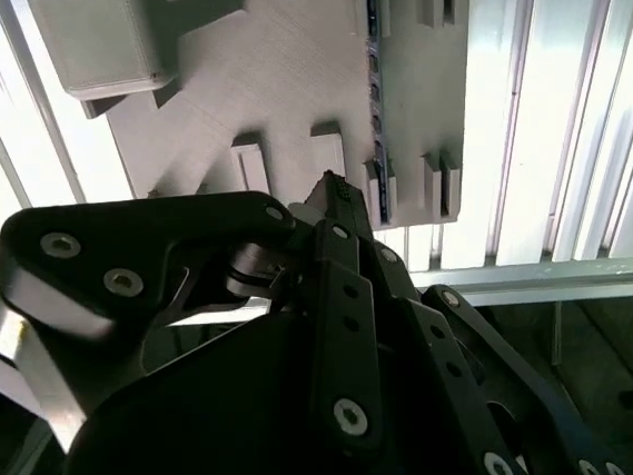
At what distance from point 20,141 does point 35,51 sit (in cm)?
5.9

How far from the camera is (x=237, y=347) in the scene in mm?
76

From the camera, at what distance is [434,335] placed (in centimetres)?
9.3

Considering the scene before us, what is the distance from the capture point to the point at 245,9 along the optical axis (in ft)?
0.74

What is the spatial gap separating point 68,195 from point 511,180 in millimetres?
292

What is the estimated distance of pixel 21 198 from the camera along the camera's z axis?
29.1cm

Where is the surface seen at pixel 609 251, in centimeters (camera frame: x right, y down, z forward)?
(20.7, 1.0, 31.3)

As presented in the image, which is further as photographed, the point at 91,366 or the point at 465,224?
the point at 465,224

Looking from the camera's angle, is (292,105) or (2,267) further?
(292,105)

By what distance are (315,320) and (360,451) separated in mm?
28

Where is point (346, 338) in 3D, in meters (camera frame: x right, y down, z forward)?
(0.005, 0.018, 0.080)

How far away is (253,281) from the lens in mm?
110

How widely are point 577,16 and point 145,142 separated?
25.2cm

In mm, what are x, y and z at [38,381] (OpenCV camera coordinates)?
(-47, 24, 73)

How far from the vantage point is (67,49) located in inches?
4.19

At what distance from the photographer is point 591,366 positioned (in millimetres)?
1327

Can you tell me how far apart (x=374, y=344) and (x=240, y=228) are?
0.04 meters

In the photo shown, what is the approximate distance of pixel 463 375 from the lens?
85mm

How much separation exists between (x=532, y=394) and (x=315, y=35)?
202 mm

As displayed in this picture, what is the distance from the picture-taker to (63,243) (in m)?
0.07

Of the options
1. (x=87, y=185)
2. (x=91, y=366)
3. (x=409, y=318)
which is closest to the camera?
(x=91, y=366)

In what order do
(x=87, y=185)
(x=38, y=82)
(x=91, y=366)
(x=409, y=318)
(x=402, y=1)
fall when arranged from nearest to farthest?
(x=91, y=366) < (x=409, y=318) < (x=402, y=1) < (x=38, y=82) < (x=87, y=185)

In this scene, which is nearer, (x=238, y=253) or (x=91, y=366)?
(x=91, y=366)
